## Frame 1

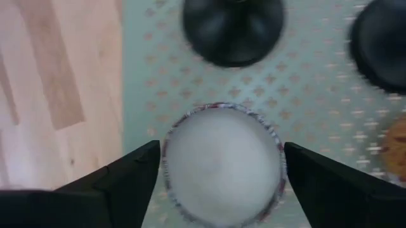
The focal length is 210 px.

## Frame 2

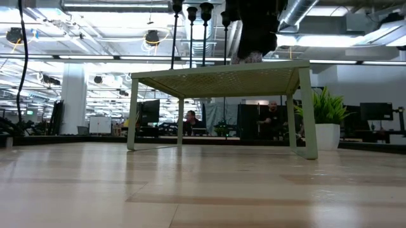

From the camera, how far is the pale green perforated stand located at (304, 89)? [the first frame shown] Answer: 13 centimeters
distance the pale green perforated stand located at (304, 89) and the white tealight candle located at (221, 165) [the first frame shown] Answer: 8 centimeters
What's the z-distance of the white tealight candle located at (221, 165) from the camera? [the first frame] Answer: 9 centimeters
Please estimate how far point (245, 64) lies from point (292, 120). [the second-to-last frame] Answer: 5 centimeters
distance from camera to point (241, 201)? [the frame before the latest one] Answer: 9 centimeters
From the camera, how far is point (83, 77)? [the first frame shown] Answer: 29 centimeters
